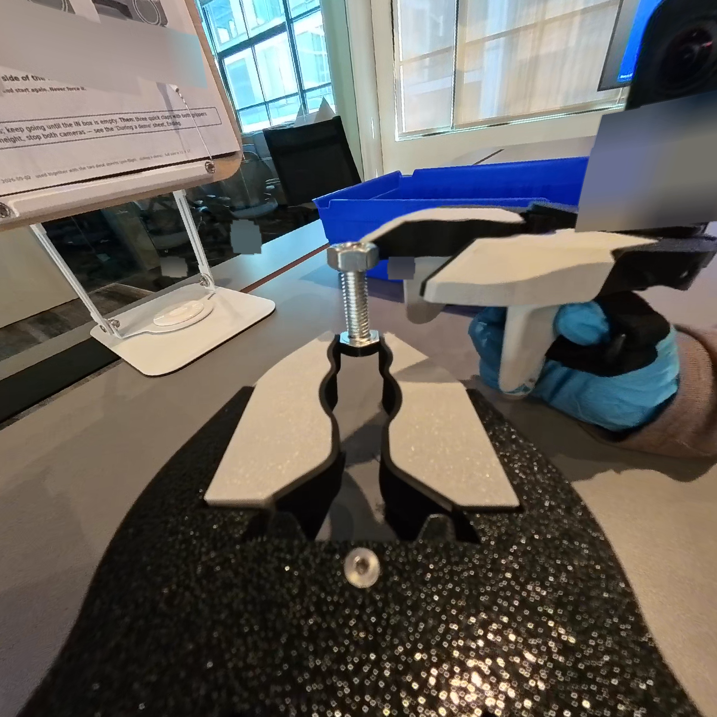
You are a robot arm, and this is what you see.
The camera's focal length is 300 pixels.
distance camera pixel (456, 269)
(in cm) About 8.7 cm from the camera.
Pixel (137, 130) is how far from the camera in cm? Around 30.5 cm.
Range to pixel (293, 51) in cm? Pixel (293, 51) sits about 395.3 cm away.
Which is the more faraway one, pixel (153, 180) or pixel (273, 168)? The farther one is pixel (273, 168).
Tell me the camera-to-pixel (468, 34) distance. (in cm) Somewhere near 307.3 cm.
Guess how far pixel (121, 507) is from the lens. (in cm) 19.0 cm or so.
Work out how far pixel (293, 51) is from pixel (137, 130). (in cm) Approximately 530.6 cm.
